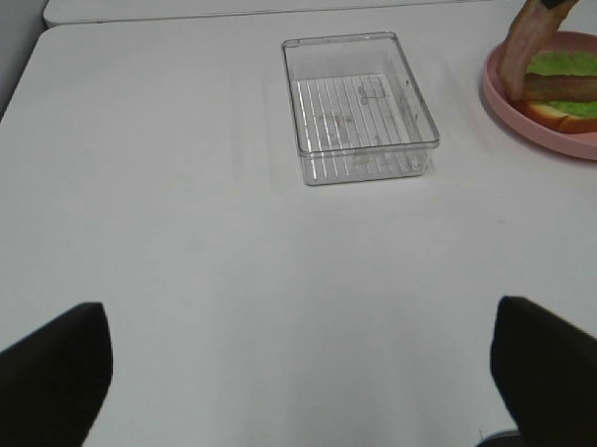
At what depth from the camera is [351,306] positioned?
39.5cm

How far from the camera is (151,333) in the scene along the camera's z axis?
383mm

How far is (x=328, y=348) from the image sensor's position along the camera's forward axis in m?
0.373

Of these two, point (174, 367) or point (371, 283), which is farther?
point (371, 283)

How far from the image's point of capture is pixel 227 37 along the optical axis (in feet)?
2.114

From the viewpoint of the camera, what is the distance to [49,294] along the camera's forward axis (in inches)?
15.97

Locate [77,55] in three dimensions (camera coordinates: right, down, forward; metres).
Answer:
(-0.283, -0.215, 0.621)

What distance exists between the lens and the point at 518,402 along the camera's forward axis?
11.1cm

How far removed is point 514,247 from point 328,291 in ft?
0.559

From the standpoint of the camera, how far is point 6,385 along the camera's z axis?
8.2 centimetres

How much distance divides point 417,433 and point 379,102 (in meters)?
0.359

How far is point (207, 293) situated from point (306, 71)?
31.0 cm

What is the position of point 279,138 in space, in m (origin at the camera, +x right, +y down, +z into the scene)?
(-0.020, -0.093, 0.523)

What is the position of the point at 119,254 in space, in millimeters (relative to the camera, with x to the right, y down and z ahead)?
(-157, 27, 429)

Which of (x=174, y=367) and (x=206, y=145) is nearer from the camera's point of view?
(x=174, y=367)

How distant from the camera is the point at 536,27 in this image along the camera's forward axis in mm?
462

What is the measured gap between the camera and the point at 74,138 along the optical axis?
524 mm

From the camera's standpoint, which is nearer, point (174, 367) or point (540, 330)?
point (540, 330)

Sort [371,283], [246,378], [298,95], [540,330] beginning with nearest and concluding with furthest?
[540,330] → [246,378] → [371,283] → [298,95]

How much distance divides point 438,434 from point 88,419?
0.282 metres

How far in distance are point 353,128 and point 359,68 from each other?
10.1 cm

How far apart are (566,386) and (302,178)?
0.402 metres

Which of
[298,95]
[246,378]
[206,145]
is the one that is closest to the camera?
[246,378]
